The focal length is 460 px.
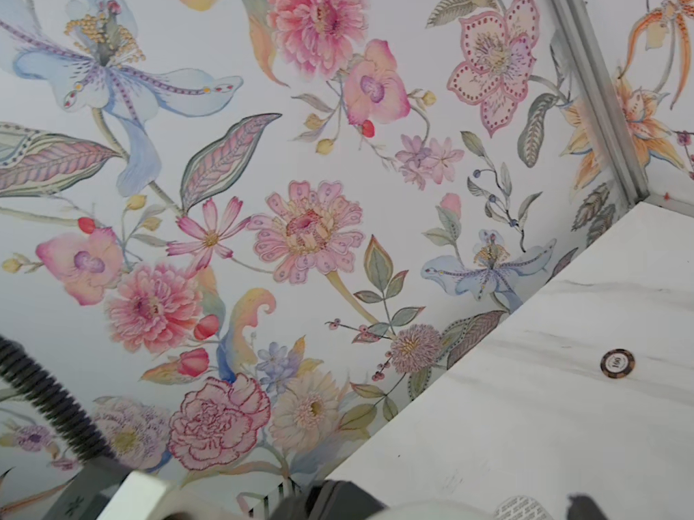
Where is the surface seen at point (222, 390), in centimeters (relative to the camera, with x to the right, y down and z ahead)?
(-17.4, 17.9, 71.8)

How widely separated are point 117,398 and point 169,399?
6.2 centimetres

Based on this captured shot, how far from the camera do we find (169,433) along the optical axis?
28.49 inches

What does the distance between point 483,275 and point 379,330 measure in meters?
0.20

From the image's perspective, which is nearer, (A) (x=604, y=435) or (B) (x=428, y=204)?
(A) (x=604, y=435)

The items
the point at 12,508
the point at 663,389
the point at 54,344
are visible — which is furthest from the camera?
the point at 12,508

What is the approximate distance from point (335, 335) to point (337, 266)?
106 millimetres

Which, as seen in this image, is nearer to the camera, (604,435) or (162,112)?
(604,435)

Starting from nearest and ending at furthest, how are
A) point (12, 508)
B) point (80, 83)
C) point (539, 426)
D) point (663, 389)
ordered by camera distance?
point (663, 389) < point (539, 426) < point (80, 83) < point (12, 508)

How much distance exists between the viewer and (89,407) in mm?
690

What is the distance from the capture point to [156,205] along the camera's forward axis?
0.63 meters

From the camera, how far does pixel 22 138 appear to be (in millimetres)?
583

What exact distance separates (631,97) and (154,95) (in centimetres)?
63.7

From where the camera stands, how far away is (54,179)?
60.0 centimetres

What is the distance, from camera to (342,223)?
67.3 cm

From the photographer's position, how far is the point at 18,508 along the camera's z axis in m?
0.71

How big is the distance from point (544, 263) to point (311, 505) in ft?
2.22

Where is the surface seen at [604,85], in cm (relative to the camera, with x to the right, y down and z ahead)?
(39.2, -24.9, 64.0)

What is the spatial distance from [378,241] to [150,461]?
0.45 m

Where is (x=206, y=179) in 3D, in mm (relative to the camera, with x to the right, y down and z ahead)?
(-168, -94, 626)

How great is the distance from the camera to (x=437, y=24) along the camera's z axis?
0.61 meters

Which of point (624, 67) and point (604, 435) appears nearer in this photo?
point (604, 435)

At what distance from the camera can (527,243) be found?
29.15 inches
